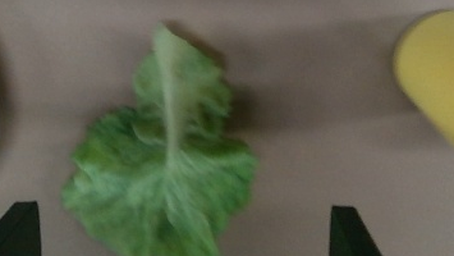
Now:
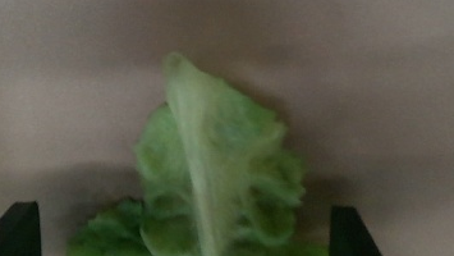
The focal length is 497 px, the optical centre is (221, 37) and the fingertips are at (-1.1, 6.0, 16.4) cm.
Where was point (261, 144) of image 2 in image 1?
[206, 78]
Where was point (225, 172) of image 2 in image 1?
[184, 92]
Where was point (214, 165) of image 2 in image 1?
[178, 88]
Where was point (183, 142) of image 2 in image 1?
[161, 74]
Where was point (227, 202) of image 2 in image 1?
[184, 110]
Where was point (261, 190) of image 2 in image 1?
[204, 105]
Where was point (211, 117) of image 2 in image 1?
[178, 61]
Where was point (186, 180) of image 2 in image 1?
[161, 96]
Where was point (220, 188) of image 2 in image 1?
[180, 102]
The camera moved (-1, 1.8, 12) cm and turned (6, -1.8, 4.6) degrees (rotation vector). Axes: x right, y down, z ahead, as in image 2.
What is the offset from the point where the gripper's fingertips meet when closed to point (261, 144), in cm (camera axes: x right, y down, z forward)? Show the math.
Match in image 1: (206, 78)
Lens distortion: small
With the camera's turn undone = (206, 78) rotated by (-6, 1.8, -4.6) degrees = (227, 131)
Parallax in x = 227 - 261 = -34 px
Pixels from centre = 227 - 221 = 6 px
Depth = (focal length * move right - pixels from centre * move ahead) / parallax = (497 * (-1) - 6 * 12) / (-34) = (-497 - 72) / (-34) = -569 / (-34) = 16.7 cm
Right of the camera = (x - centre x) * depth / focal length = (261 - 221) * 16.7 / 497 = 1.3 cm
Down from the camera = (y - centre y) * depth / focal length = (144 - 37) * 16.7 / 497 = 3.6 cm
From the fingertips = (right, down, depth) - fingertips = (1.3, 3.6, 16.7) - (-1.1, 6.0, 16.4) = (2.4, -2.4, 0.3) cm
Between the fingers? no
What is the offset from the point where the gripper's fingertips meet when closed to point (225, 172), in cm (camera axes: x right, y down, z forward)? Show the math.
Match in image 1: (184, 92)
Lens distortion: small, but the shift is too small to rely on once the turn is undone
Estimated depth: about 16.6 cm
Right of the camera = (x - centre x) * depth / focal length = (225 - 221) * 16.6 / 497 = 0.1 cm
Down from the camera = (y - centre y) * depth / focal length = (172 - 37) * 16.6 / 497 = 4.5 cm
From the fingertips = (right, down, depth) - fingertips = (0.1, 4.5, 16.6) - (-1.1, 6.0, 16.4) = (1.2, -1.5, 0.2) cm
Between the fingers? maybe
